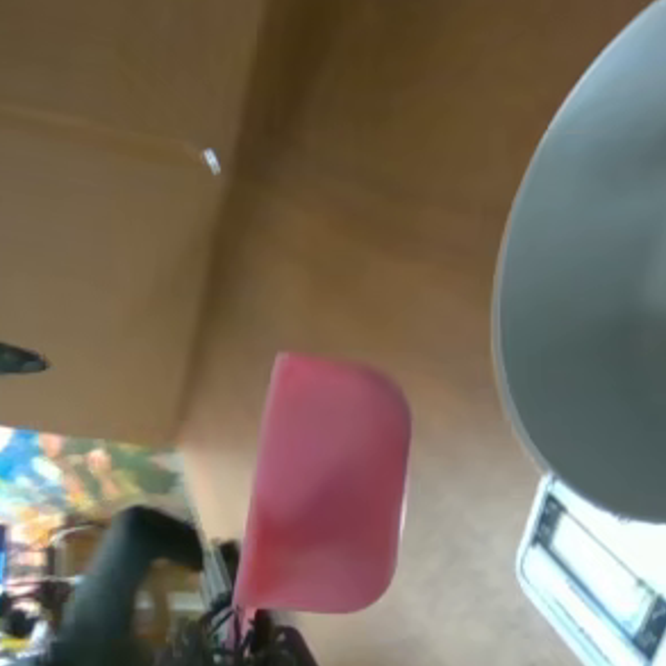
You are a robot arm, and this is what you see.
How wide should I open the fingers to get around the pink scoop? A rough figure will do.
Answer: 22 mm
length the pink scoop please
A rough figure will do.
Answer: 36 mm
